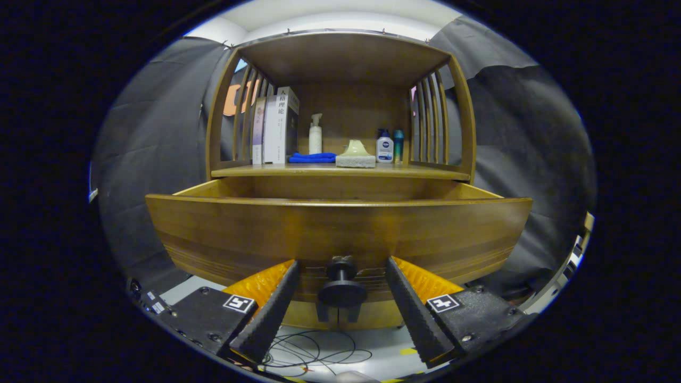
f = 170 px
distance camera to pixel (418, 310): 6 centimeters
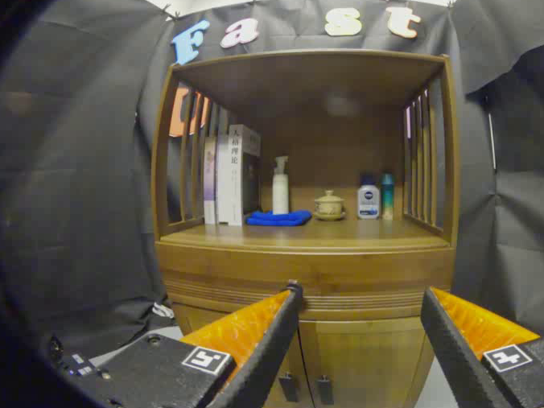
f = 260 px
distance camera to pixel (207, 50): 119 centimeters
